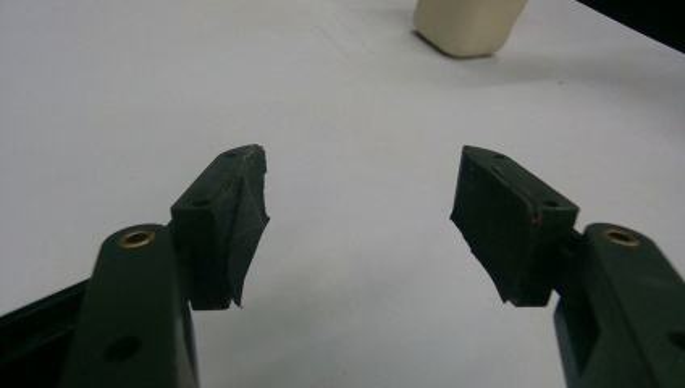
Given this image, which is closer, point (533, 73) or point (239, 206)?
point (239, 206)

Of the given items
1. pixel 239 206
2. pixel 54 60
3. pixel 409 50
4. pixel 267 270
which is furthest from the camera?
pixel 409 50

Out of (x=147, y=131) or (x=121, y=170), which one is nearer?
(x=121, y=170)

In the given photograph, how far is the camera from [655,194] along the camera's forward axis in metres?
0.24

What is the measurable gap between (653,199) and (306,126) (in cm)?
24.4

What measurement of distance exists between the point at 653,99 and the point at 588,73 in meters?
0.07

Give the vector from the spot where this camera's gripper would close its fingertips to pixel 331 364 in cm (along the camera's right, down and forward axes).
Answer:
(-0.9, 6.8, 2.3)

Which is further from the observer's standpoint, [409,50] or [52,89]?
[409,50]

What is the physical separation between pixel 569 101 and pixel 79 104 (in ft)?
1.28

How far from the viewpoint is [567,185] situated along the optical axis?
235mm

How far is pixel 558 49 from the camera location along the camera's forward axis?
42.4 cm

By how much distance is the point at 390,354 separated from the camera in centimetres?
13.7

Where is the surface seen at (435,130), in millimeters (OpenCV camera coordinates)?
(67, -46, 253)

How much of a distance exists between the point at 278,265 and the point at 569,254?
0.369 feet

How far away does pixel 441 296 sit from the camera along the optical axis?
0.521ft

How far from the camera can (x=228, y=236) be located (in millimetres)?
82

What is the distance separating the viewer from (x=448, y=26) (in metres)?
0.33

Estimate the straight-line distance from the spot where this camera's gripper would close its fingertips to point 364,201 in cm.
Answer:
8.5

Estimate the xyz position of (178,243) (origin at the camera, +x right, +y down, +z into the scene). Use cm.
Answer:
(-3.6, 1.1, 7.6)

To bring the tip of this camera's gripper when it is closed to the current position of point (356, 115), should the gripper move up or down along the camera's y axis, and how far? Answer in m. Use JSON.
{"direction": "up", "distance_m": 0.051}

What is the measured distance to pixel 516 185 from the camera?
0.09 meters

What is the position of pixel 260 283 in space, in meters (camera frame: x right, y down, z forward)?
(-0.035, 0.038, 0.148)

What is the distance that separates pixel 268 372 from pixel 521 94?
311 millimetres

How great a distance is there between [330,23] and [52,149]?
27.0 cm

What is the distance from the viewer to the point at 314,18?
358mm

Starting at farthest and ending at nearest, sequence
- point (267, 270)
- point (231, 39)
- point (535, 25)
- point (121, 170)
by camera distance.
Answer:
1. point (535, 25)
2. point (231, 39)
3. point (121, 170)
4. point (267, 270)

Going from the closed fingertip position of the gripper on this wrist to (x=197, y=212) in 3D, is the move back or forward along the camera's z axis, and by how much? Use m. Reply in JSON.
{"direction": "back", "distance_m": 0.034}
